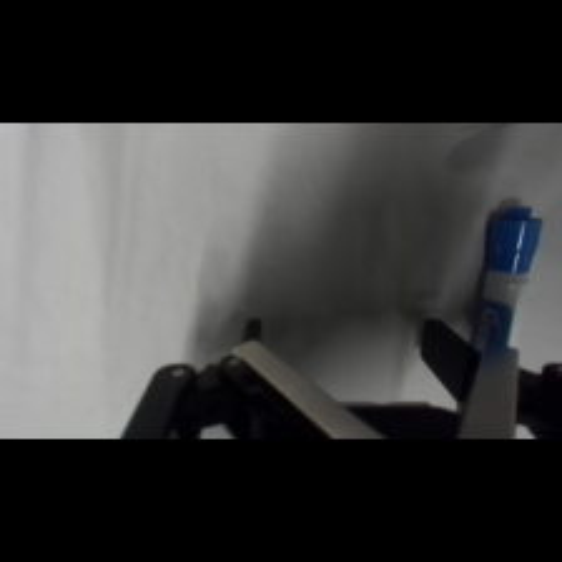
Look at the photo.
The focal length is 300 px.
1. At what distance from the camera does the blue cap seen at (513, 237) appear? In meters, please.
Depth: 0.139 m.
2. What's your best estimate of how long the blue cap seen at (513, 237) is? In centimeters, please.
It comes to about 2.9 cm.
